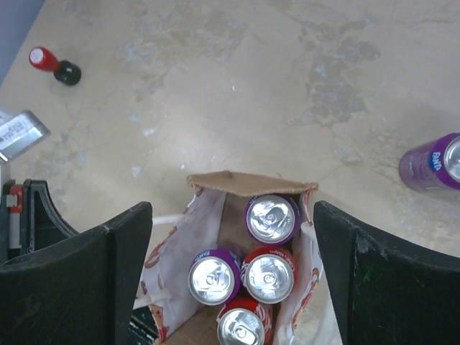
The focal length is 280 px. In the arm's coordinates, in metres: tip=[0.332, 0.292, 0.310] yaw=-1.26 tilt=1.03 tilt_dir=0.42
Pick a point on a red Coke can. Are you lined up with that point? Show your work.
Red Coke can: at (245, 320)
Spot straight below the gripper: (262, 210)
Gap right in the picture ≈ -0.023 m
Gap up in the picture ≈ -0.123 m
Picture right, in the arm's axes = (cos(yaw), sin(yaw)) = (cos(-1.26), sin(-1.26)) = (0.306, -0.952)
Picture up, in the arm's axes = (-sin(yaw), cos(yaw)) = (0.952, 0.306)
Move = gap right * picture right + gap up * picture up = -0.023 * (0.306, -0.952) + (-0.123) * (0.952, 0.306) = (-0.124, -0.016) m
New position = tip + move = (0.332, 0.292) + (-0.124, -0.016) = (0.208, 0.276) m
Distance to move = sqrt((-0.124)^2 + (-0.016)^2) = 0.125 m
Lined up (within 0.02 m)? 0.125 >= 0.02, so no
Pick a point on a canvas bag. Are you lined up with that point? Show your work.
Canvas bag: at (213, 218)
Spot straight below the gripper: (262, 210)
Gap right in the picture ≈ -0.087 m
Gap up in the picture ≈ -0.012 m
Picture right, in the arm's axes = (cos(yaw), sin(yaw)) = (cos(-1.26), sin(-1.26)) = (0.306, -0.952)
Picture up, in the arm's axes = (-sin(yaw), cos(yaw)) = (0.952, 0.306)
Move = gap right * picture right + gap up * picture up = -0.087 * (0.306, -0.952) + (-0.012) * (0.952, 0.306) = (-0.038, 0.079) m
New position = tip + move = (0.332, 0.292) + (-0.038, 0.079) = (0.294, 0.371) m
Distance to move = sqrt((-0.038)^2 + 0.079^2) = 0.088 m
Lined up (within 0.02 m)? 0.088 >= 0.02, so no
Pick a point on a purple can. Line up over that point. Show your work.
Purple can: at (214, 272)
Spot straight below the gripper: (262, 210)
Gap right in the picture ≈ -0.057 m
Gap up in the picture ≈ -0.072 m
Picture right, in the arm's axes = (cos(yaw), sin(yaw)) = (cos(-1.26), sin(-1.26)) = (0.306, -0.952)
Picture up, in the arm's axes = (-sin(yaw), cos(yaw)) = (0.952, 0.306)
Move = gap right * picture right + gap up * picture up = -0.057 * (0.306, -0.952) + (-0.072) * (0.952, 0.306) = (-0.086, 0.032) m
New position = tip + move = (0.332, 0.292) + (-0.086, 0.032) = (0.246, 0.324) m
Distance to move = sqrt((-0.086)^2 + 0.032^2) = 0.092 m
Lined up already (within 0.02 m)? 0.092 >= 0.02, so no
